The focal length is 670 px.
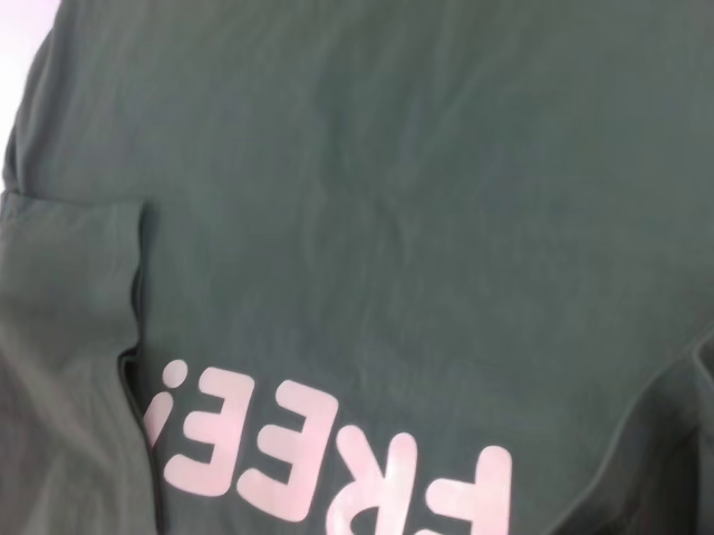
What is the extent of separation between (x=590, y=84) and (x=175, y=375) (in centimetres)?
22.5

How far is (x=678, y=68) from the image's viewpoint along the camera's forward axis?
268 millimetres

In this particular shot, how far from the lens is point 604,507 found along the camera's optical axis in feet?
0.750

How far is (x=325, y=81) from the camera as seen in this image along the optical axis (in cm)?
33.9

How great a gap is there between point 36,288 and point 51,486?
10.7 centimetres

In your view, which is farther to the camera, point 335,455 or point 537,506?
point 335,455

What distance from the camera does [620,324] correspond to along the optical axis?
0.246 meters

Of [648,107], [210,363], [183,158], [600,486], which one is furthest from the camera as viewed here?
[183,158]

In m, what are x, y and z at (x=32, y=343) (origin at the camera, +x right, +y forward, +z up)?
(-0.173, 0.357, -0.039)

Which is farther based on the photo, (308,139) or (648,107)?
(308,139)

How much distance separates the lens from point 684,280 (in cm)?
24.3

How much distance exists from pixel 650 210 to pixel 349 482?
156mm

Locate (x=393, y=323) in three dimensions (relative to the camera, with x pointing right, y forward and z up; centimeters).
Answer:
(1.2, 28.3, -2.3)

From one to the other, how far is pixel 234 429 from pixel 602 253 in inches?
6.70

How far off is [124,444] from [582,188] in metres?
0.233

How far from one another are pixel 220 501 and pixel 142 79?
243mm

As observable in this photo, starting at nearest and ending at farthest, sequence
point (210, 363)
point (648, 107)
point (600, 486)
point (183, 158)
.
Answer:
point (600, 486)
point (648, 107)
point (210, 363)
point (183, 158)

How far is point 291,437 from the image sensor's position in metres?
0.285

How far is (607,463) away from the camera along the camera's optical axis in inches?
9.12

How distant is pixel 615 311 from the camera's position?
0.249 m

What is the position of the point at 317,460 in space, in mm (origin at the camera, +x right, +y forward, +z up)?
(-19, 277, -78)

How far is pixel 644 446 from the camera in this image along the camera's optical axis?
0.229m
